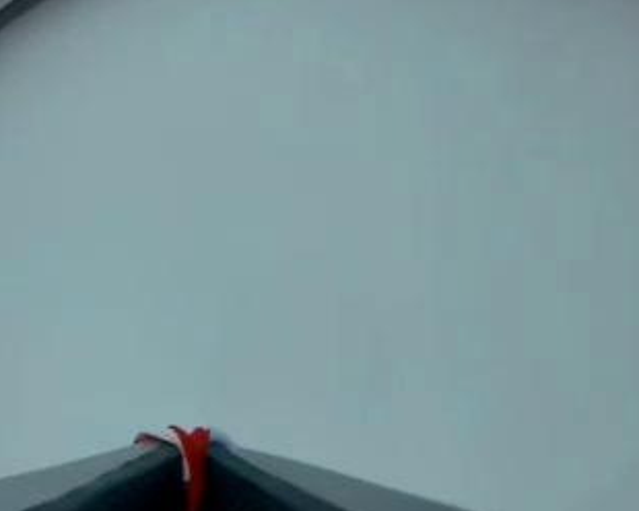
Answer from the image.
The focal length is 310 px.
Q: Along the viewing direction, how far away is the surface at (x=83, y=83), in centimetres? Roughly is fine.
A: about 59 centimetres
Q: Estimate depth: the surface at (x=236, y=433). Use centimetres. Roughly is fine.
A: about 34 centimetres
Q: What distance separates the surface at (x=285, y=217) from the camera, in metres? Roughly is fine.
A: about 0.44 metres
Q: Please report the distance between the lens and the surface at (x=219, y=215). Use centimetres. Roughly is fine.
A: about 44 centimetres
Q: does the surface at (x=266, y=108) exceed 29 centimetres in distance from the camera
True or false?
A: true
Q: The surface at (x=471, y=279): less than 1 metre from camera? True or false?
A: true
